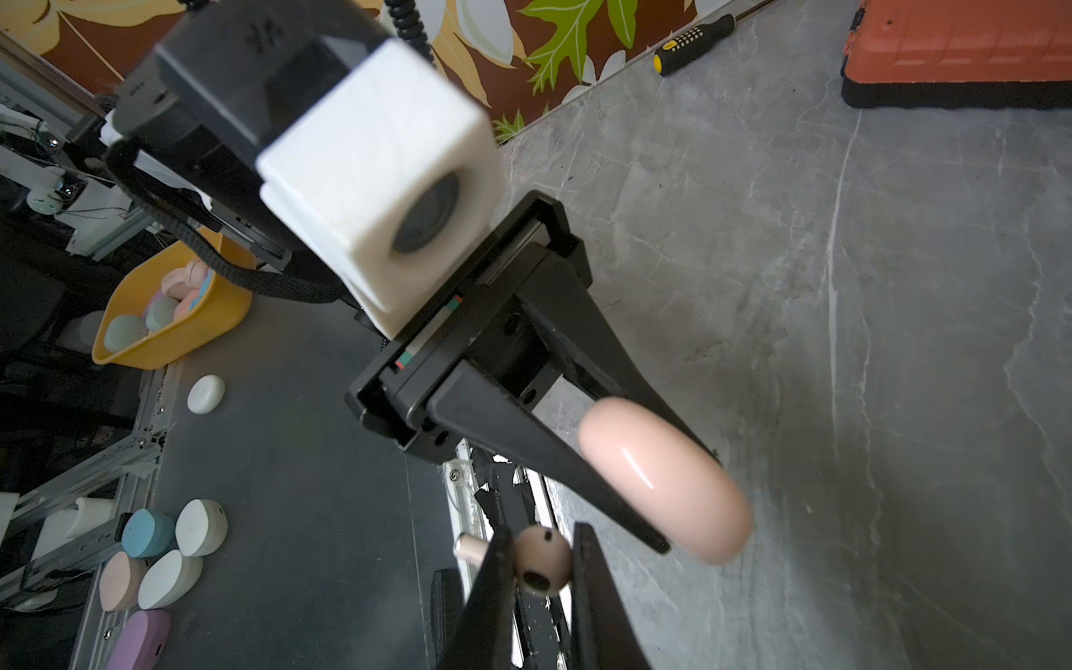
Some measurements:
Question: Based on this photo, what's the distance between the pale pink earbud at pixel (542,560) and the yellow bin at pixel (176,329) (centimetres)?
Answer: 66.9

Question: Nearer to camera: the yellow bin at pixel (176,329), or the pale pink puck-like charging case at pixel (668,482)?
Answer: pale pink puck-like charging case

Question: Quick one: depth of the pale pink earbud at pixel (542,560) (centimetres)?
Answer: 8.9

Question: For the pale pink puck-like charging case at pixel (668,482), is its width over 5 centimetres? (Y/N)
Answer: N

